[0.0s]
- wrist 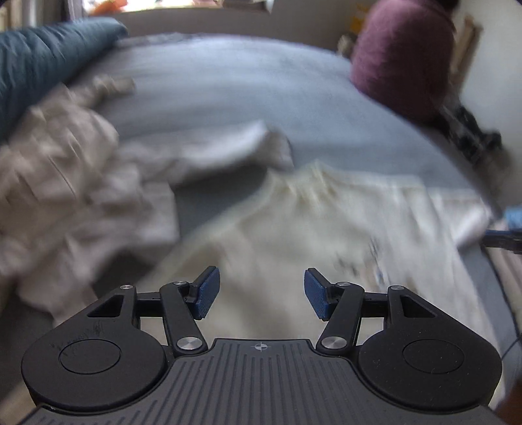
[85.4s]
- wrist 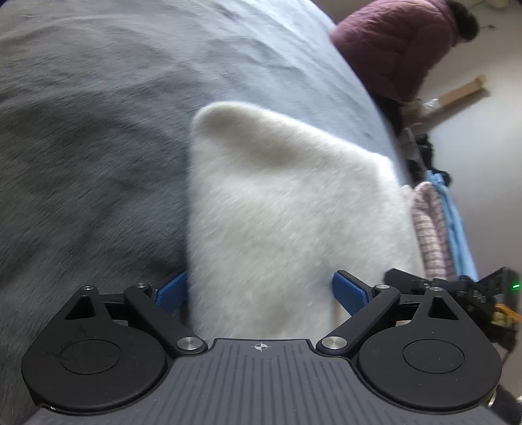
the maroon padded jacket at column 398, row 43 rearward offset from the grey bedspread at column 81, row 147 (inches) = 20.7
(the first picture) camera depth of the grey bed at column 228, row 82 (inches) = 23.3
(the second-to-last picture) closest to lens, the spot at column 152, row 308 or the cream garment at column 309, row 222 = spot at column 152, row 308
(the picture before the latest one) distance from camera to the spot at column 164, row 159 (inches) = 14.1
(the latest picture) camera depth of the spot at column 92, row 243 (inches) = 4.1
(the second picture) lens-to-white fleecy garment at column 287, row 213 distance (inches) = 5.9
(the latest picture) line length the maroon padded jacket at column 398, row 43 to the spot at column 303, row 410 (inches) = 41.3
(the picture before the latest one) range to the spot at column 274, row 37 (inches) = 63.5
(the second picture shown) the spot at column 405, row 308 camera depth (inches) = 3.2
